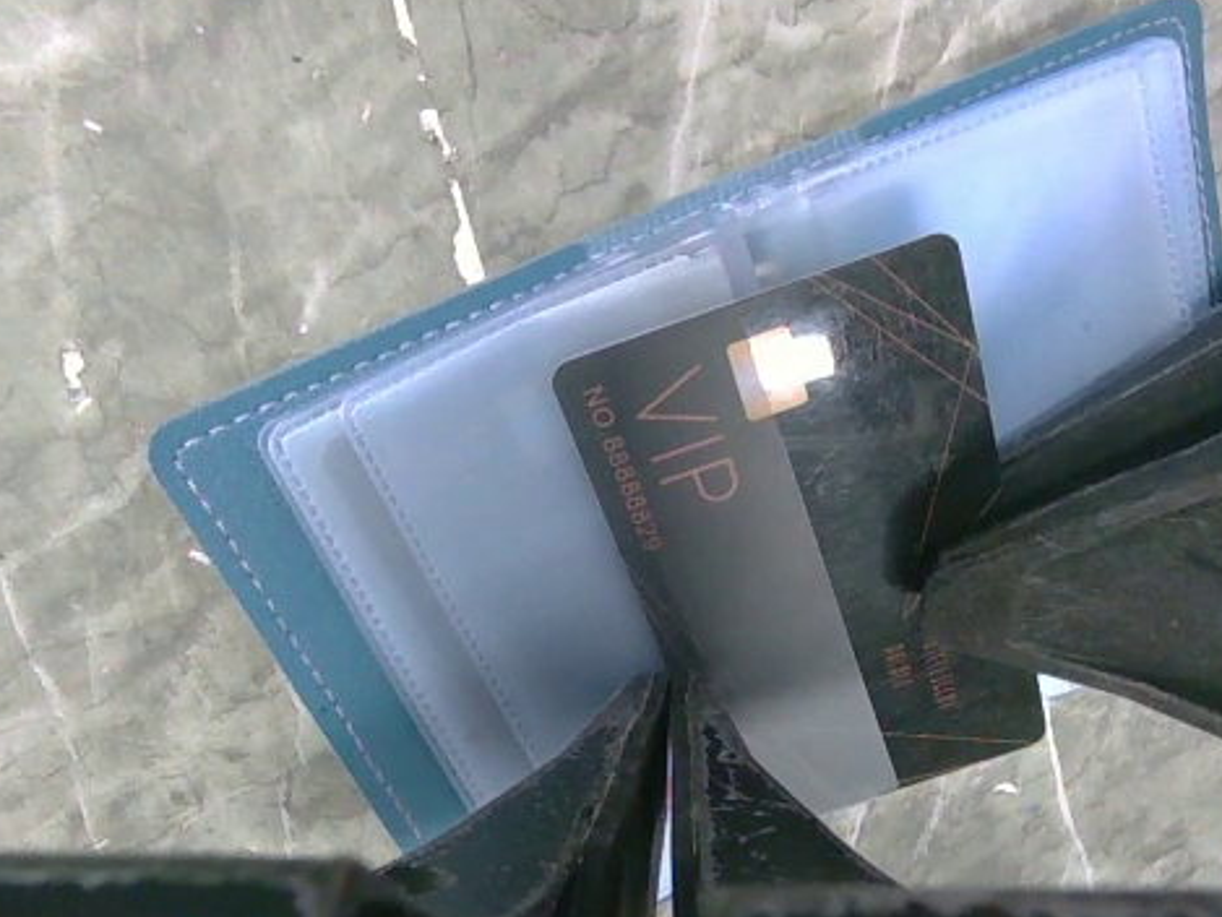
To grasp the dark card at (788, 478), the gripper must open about 5.2 centimeters.
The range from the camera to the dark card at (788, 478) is 13.8 centimeters.
